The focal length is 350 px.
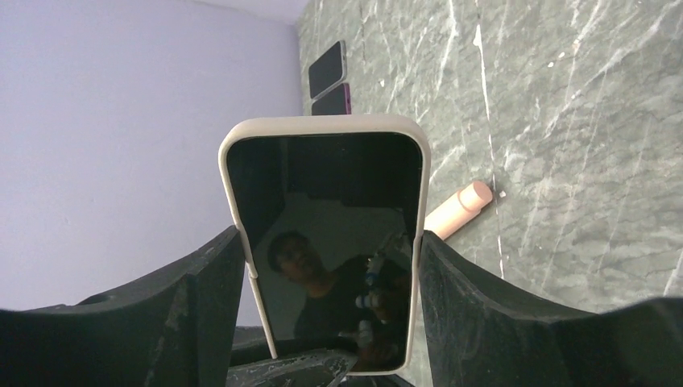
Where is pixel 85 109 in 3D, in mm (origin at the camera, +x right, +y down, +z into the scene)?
(-490, -154, 647)

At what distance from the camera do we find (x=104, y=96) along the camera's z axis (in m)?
0.66

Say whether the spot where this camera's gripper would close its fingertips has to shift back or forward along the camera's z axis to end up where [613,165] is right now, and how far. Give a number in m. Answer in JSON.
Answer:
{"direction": "forward", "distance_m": 0.106}

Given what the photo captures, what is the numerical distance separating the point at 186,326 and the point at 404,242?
0.273ft

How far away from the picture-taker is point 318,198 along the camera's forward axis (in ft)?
0.43

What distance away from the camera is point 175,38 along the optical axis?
72.7 cm

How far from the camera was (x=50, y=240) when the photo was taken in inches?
24.02

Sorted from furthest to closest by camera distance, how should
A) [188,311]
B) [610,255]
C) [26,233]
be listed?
[26,233], [610,255], [188,311]

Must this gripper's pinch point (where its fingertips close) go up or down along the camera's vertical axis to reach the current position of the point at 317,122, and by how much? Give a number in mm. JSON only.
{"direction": "up", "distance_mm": 42}

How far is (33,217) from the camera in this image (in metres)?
0.60

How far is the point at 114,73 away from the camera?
67.2 centimetres

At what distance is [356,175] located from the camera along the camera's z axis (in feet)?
0.41

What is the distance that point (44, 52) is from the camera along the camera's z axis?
2.046 feet

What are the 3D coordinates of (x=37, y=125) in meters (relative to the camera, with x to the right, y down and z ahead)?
(-0.550, -0.118, 0.613)

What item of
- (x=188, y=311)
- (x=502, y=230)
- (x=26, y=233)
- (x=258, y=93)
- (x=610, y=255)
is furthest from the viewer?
(x=258, y=93)

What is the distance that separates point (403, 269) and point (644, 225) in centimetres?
20.6

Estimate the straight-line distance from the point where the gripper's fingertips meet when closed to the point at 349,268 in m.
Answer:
0.02

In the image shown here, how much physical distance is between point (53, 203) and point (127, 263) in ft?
0.53

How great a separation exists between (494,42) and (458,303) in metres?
0.33

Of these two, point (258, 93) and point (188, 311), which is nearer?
point (188, 311)

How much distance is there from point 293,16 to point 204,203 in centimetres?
47.2

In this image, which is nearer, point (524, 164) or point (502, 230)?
point (524, 164)

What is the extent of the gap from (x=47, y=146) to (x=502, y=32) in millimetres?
745

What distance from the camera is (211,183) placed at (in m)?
0.74

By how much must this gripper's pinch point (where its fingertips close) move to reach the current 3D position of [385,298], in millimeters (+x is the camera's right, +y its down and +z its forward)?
(23, 30, 10)

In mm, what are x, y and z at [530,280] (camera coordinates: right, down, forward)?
(168, 81, 319)

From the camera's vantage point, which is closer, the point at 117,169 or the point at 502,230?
the point at 502,230
